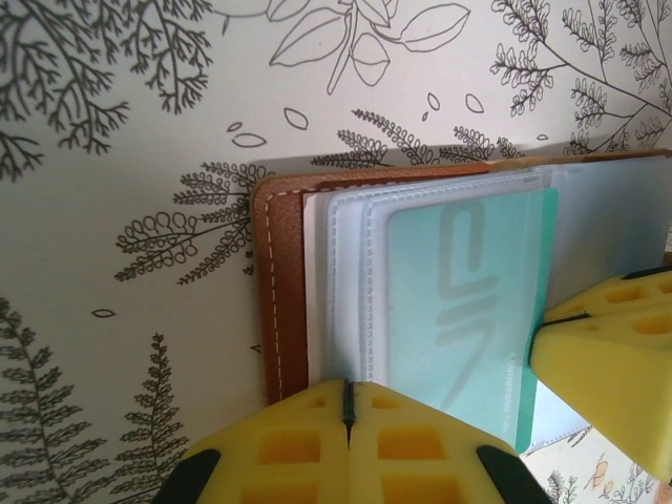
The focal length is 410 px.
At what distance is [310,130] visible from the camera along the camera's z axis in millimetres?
81

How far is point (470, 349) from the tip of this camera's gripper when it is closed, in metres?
0.04

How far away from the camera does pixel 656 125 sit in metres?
0.14

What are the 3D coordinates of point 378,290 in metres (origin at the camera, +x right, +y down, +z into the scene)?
(0.008, 0.008, 0.089)

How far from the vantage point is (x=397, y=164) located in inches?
3.65

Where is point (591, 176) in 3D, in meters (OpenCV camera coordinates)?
(0.075, -0.023, 0.121)

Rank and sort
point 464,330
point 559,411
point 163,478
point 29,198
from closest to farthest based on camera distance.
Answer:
point 29,198, point 163,478, point 464,330, point 559,411

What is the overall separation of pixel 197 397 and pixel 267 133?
0.05 m

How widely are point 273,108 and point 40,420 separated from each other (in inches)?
2.67

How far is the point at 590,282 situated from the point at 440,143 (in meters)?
0.08

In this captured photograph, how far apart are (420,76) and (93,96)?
64 mm

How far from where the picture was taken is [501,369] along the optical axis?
0.387 feet

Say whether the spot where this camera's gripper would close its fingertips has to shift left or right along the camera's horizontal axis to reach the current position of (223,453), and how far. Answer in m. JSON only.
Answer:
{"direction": "left", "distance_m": 0.020}

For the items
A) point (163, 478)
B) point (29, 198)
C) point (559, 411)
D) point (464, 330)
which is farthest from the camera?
point (559, 411)

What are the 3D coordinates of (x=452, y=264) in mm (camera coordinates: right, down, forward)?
(27, 3, 98)

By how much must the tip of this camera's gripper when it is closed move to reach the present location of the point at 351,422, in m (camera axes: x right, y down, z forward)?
(0.000, -0.005, -0.022)

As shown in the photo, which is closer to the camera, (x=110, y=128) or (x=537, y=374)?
(x=110, y=128)

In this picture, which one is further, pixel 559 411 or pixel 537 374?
pixel 559 411

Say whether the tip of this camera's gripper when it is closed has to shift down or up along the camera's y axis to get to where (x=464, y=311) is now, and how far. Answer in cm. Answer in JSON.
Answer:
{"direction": "up", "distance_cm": 1.9}

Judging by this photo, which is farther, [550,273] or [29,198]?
[550,273]

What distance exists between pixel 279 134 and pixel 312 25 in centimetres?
2.1

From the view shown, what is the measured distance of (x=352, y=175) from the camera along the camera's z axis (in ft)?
0.28

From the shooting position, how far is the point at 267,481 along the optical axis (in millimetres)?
58

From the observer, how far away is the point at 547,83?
0.11 m

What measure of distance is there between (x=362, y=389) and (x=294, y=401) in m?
0.01

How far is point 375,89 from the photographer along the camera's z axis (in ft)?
0.28

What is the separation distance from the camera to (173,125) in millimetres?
68
